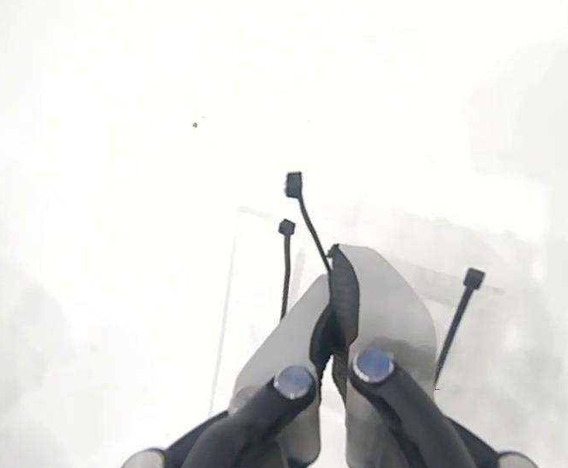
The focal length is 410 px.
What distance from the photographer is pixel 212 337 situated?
210mm

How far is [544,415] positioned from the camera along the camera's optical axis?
0.411 ft

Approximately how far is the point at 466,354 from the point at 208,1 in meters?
0.186

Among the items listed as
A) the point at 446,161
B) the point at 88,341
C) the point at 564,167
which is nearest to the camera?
the point at 564,167

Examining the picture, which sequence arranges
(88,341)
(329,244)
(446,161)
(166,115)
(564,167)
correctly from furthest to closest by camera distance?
(88,341)
(166,115)
(329,244)
(446,161)
(564,167)

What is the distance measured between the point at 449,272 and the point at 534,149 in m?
0.051

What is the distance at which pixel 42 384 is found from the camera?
1.003 feet

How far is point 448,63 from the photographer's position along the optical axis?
13.6 cm

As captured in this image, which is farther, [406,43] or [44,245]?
[44,245]

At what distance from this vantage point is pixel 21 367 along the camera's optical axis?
12.53 inches

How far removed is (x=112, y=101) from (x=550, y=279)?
227 millimetres

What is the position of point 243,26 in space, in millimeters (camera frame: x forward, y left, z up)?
(180, 14, 86)

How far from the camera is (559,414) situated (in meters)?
0.122

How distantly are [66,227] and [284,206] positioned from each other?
0.161m

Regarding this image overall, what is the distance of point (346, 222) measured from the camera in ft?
0.534

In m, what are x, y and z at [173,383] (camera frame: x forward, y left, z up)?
(0.230, 0.062, -0.090)

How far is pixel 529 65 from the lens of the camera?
0.403ft

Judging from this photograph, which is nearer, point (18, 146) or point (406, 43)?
point (406, 43)

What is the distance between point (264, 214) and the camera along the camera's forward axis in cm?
18.5

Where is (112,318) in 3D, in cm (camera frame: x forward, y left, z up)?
(25.4, 10.3, -5.5)

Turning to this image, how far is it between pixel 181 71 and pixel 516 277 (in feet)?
0.573

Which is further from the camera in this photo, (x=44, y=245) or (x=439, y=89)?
(x=44, y=245)

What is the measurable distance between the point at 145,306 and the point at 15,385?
0.178m
